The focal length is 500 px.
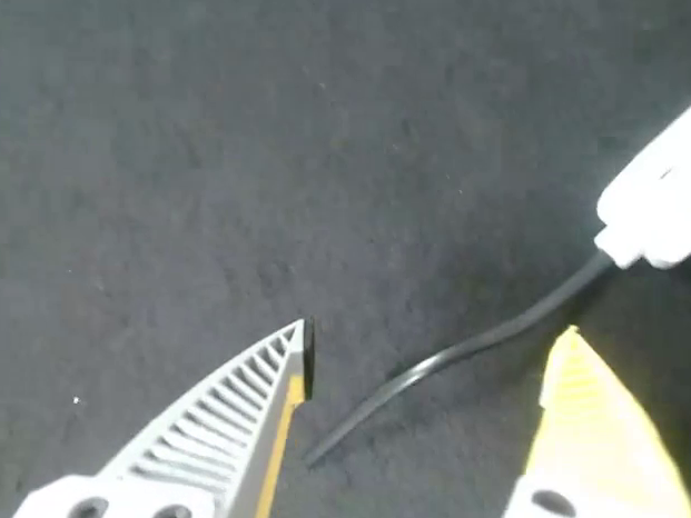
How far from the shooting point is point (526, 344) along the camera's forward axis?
16.4 cm

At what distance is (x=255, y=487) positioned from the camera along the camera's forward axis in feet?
0.278

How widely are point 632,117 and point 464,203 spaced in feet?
0.191

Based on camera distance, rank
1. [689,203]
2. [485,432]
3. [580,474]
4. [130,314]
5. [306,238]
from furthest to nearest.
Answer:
[130,314], [306,238], [485,432], [689,203], [580,474]

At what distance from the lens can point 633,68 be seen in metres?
0.166

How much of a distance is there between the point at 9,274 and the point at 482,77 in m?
0.228

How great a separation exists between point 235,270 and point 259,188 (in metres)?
0.035

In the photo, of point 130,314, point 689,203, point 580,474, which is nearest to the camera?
point 580,474

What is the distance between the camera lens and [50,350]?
0.738ft

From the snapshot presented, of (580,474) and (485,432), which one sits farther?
(485,432)

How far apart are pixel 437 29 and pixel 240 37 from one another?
3.34 inches

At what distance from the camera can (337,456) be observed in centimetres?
17.8

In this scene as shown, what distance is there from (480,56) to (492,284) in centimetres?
8.2

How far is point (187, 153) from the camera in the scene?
8.55 inches

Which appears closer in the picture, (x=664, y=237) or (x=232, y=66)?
(x=664, y=237)

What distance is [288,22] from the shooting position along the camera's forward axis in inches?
8.30

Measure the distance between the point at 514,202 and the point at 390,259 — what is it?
0.046 metres

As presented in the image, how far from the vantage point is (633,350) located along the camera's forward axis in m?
0.155

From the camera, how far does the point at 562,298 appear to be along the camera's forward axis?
162mm

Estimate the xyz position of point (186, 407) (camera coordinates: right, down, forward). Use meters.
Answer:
(-0.030, 0.028, 0.094)

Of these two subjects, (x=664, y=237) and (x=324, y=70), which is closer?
(x=664, y=237)

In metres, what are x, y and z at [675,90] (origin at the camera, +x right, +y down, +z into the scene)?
(0.104, -0.053, 0.161)

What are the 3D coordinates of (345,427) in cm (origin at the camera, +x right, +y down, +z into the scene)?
(0.0, 5.9, 17.8)
